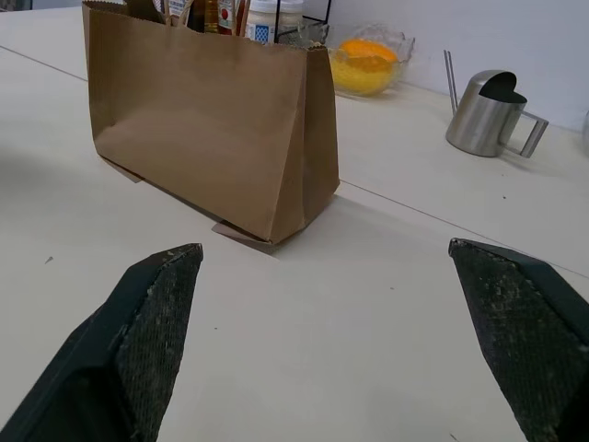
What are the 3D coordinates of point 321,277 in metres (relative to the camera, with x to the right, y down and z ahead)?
(0.022, 0.042, 0.262)

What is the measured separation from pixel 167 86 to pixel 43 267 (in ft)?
0.531

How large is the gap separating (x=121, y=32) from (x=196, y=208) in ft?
0.503

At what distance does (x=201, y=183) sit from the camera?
29.2 cm

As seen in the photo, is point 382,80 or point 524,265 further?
point 382,80

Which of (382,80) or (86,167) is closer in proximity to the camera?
(86,167)

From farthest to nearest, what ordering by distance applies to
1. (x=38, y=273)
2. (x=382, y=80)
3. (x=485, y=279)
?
1. (x=382, y=80)
2. (x=38, y=273)
3. (x=485, y=279)

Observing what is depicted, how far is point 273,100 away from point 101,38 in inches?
6.43

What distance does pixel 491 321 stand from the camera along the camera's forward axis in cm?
8.2

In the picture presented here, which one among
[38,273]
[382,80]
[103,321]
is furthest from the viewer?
[382,80]

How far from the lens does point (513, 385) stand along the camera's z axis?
7.4 centimetres

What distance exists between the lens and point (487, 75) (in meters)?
0.451

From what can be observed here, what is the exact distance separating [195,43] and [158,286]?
243 mm

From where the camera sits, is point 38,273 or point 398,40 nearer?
point 38,273

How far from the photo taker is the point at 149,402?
0.223 ft

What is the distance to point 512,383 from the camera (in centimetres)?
7.5

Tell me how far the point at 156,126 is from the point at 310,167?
0.450ft

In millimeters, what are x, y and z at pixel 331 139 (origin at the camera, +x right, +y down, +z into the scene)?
(32, -64, 289)

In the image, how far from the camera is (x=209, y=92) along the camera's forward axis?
0.880 ft

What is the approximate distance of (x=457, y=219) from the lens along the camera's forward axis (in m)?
0.351

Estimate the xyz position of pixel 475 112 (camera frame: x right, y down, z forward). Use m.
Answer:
(0.233, -0.135, 0.455)

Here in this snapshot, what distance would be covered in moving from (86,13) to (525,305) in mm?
346

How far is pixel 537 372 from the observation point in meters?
0.068
